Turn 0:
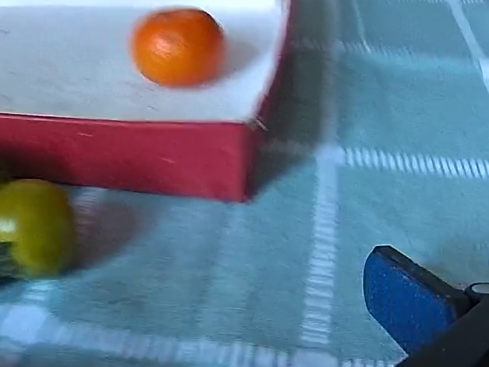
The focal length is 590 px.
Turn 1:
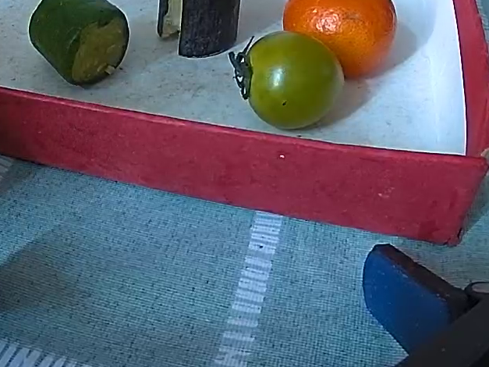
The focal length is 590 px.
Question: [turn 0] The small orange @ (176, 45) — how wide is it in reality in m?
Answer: roughly 0.045 m

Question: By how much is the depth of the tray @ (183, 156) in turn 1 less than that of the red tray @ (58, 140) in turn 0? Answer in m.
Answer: 0.047 m

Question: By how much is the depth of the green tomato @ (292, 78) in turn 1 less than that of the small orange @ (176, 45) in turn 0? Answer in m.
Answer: 0.083 m

